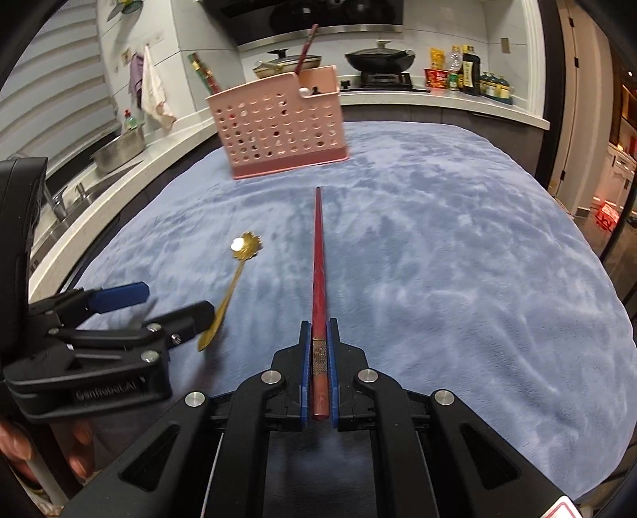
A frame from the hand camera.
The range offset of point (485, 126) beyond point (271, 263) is 18.2 in.
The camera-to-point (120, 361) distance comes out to 2.5 in.
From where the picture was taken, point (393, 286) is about 6.4 in away.
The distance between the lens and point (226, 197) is 11.8 in.
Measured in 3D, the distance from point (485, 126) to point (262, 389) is 41.3 in.
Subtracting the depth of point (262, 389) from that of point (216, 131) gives 25.2 in.
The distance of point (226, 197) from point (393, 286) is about 9.7 in.
